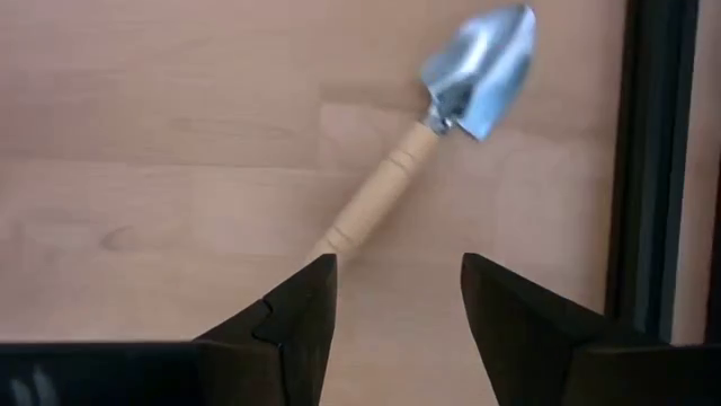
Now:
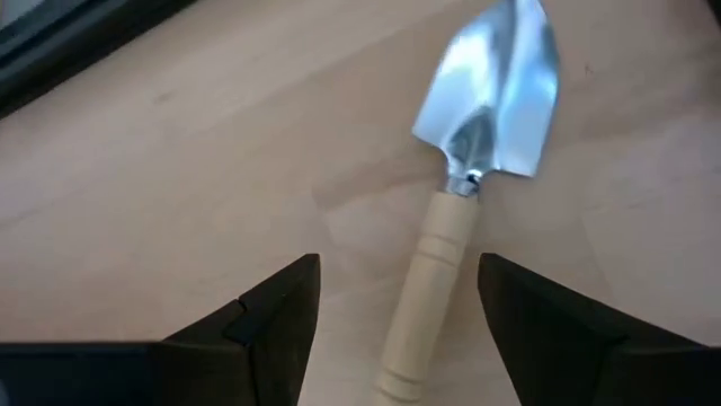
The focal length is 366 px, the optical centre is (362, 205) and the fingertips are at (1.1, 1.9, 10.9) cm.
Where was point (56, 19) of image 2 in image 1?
out of view
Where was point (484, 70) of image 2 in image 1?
[481, 50]
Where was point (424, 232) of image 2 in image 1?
[398, 146]
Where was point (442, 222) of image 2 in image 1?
[413, 144]
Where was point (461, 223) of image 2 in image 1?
[426, 150]
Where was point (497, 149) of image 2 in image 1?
[469, 110]
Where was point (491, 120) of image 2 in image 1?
[473, 87]
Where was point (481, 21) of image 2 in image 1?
[496, 17]
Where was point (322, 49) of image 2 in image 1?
out of view
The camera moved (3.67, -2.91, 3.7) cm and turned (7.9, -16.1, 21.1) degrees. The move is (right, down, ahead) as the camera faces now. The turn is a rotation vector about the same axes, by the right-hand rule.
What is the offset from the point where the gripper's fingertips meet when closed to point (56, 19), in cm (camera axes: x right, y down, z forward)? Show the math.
Match in image 1: out of view, so can't triangulate
Depth by eye ≈ 20.4 cm
Right of the camera ≈ -17.3 cm
Down from the camera ≈ -10.5 cm
Offset = (right, down, depth) - fingertips = (-17.3, -10.5, 20.4) - (1.1, 1.9, 10.9) = (-18.4, -12.4, 9.5) cm
Between the fingers? no
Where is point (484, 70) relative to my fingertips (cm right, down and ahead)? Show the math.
Match in image 1: (481, 50)
Lens distortion: small
With the camera's turn undone = (481, 50) rotated by (-7.9, 16.1, -21.1) degrees = (533, 39)
Parallax in x = 533 - 484 = 49 px
Pixels from centre = 533 - 362 = 171 px
Depth = (focal length · move right - pixels from centre · move ahead) / parallax = (366 · 3.67 - 171 · 3.7) / 49 = (1343.22 - 632.7) / 49 = 710.52 / 49 = 14.5 cm
Right of the camera = (x - centre x) · depth / focal length = (484 - 362) · 14.5 / 366 = 4.8 cm
Down from the camera = (y - centre y) · depth / focal length = (70 - 205) · 14.5 / 366 = -5.3 cm
Offset = (right, down, depth) - fingertips = (4.8, -5.3, 14.5) - (1.1, 1.9, 10.9) = (3.7, -7.2, 3.6) cm
Between the fingers? no
